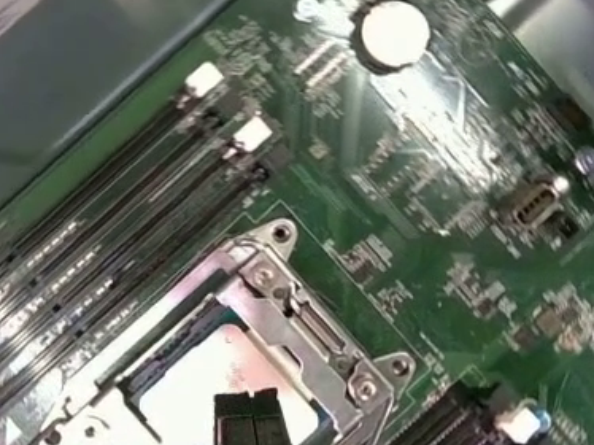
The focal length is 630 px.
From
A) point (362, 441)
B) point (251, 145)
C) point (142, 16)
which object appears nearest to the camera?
point (142, 16)

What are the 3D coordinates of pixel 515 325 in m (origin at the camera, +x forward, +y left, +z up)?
(0.211, -0.068, -0.032)

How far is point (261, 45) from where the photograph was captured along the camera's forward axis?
0.627ft

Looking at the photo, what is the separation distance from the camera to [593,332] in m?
0.216

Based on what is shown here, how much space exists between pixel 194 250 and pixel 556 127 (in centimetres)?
12.0

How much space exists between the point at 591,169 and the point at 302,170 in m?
0.091

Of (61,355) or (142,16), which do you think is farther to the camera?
(61,355)

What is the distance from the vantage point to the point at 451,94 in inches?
7.96

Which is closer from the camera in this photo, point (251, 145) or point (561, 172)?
point (251, 145)

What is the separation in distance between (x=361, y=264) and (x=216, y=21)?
87mm

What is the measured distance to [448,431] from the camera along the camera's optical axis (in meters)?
0.206

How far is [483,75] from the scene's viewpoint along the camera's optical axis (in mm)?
203

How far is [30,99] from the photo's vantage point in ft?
0.401

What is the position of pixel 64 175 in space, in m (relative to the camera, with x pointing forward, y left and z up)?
(0.183, 0.070, 0.014)

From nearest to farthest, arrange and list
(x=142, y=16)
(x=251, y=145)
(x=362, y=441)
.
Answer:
1. (x=142, y=16)
2. (x=251, y=145)
3. (x=362, y=441)

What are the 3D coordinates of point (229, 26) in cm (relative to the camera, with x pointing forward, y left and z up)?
(18.9, 2.1, 6.0)

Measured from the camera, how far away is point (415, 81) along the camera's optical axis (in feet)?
0.656

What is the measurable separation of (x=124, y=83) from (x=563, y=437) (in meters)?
0.176

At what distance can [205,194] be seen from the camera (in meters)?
0.189

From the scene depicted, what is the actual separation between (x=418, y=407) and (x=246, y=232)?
7.7 cm

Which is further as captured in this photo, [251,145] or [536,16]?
[536,16]

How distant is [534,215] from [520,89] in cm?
4.1

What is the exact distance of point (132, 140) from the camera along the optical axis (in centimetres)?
18.4
